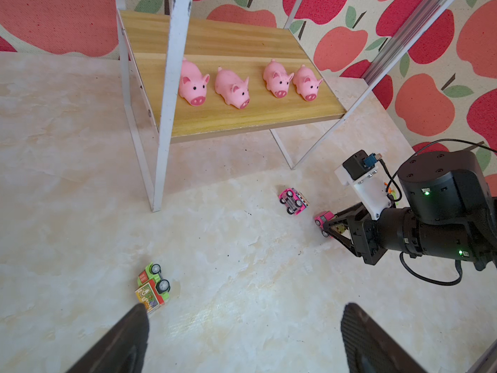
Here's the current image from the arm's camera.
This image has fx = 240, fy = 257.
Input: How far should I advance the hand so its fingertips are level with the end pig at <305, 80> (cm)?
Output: Approximately 29.8 cm.
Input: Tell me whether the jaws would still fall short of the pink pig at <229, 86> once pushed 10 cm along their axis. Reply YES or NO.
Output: YES
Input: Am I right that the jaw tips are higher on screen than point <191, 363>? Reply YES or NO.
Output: YES.
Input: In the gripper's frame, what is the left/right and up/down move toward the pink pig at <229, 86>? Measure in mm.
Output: The gripper should go 21 mm to the left and 53 mm up.
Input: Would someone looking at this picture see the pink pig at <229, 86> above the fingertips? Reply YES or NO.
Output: YES.
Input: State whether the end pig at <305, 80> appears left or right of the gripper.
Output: Pretty sure it's right.
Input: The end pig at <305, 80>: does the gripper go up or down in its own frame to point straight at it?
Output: To aim directly at the end pig at <305, 80>, the end effector must shift, in its own frame, up.
